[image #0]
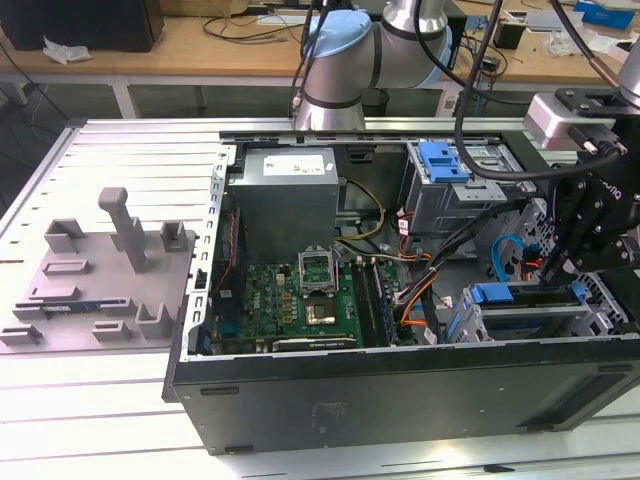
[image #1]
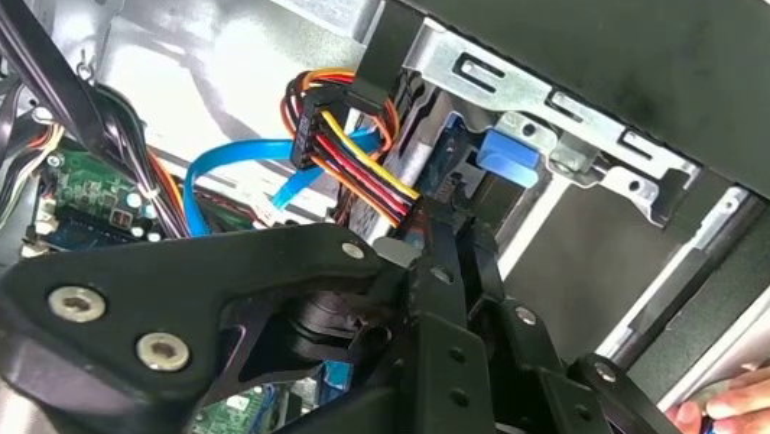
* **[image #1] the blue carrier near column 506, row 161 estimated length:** 2 cm
